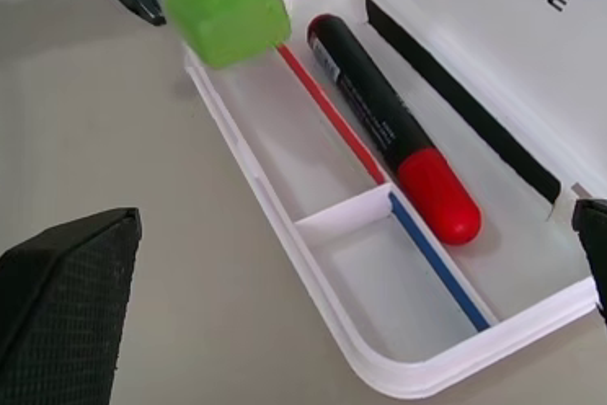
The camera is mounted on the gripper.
depth of the red marker seen at (x=392, y=128)	24 centimetres
